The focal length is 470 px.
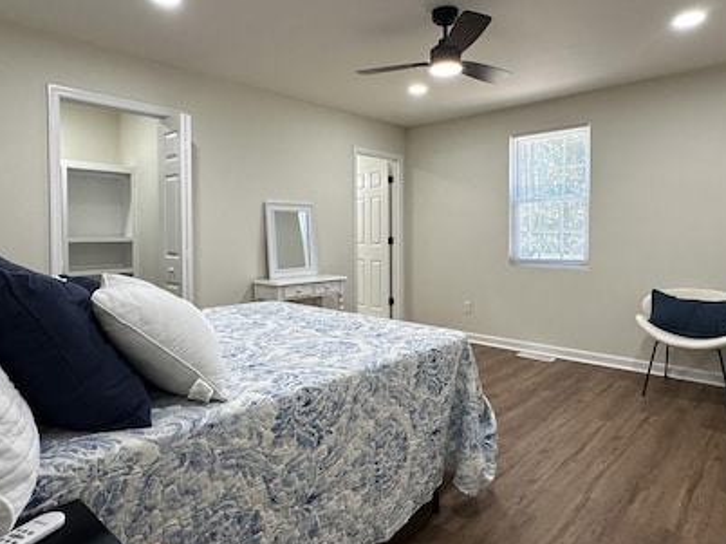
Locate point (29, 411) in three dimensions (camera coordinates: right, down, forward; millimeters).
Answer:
(-734, 303, 1088)

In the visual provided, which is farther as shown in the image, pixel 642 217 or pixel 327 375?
pixel 642 217

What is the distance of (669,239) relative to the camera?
12.7ft

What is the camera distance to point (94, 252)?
4.81 metres

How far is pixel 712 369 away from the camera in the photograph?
374 cm

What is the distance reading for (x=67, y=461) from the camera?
41.6 inches

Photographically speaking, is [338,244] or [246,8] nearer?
[246,8]

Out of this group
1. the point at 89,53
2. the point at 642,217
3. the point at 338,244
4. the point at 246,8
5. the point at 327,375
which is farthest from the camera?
the point at 338,244

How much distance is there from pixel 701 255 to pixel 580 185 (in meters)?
1.17

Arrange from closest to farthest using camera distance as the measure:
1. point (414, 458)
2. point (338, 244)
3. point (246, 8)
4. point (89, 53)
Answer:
1. point (414, 458)
2. point (246, 8)
3. point (89, 53)
4. point (338, 244)

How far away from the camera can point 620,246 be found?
13.6ft

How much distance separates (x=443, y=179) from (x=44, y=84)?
379 cm

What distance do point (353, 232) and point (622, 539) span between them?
3.71 meters

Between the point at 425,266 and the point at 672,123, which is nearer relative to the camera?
the point at 672,123

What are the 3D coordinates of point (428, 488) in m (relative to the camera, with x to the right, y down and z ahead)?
(0.28, 0.90, 2.03)

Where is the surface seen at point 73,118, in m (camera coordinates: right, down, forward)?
(-2.84, -1.53, 4.67)

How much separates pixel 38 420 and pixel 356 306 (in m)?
4.28

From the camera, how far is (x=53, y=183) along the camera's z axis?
3109 mm

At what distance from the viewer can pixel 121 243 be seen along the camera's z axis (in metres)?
4.89

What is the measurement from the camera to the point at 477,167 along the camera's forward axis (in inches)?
199

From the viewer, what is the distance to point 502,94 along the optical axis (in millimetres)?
4258

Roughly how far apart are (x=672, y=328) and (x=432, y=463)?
8.31 feet

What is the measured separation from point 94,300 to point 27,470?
1.51ft
